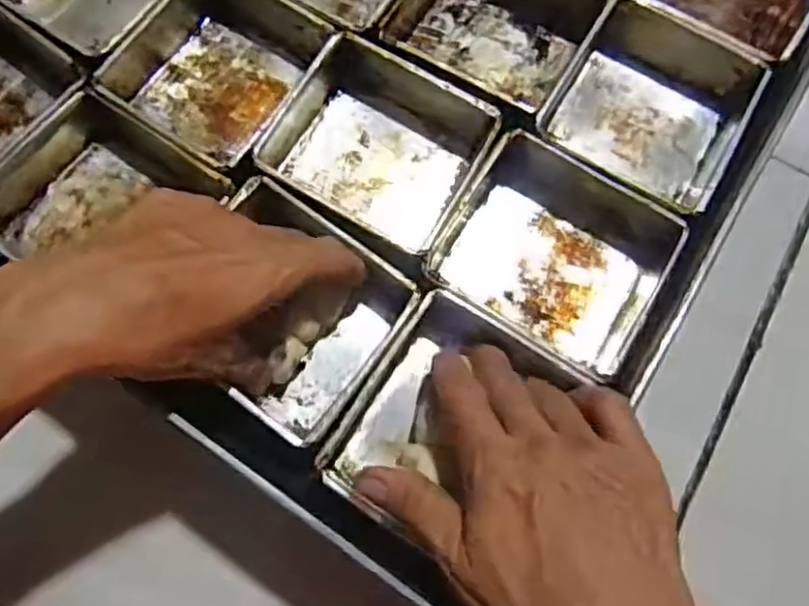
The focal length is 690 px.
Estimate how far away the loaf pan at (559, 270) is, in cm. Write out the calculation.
Opposite edges: (469, 197), (652, 303)
True span: about 11.6 cm
Span in pixels = sqrt((652 - 469)^2 + (303 - 197)^2) = 211 px
Depth = focal length * true span / span in pixels = 690 * 11.6 / 211 = 37.9 cm
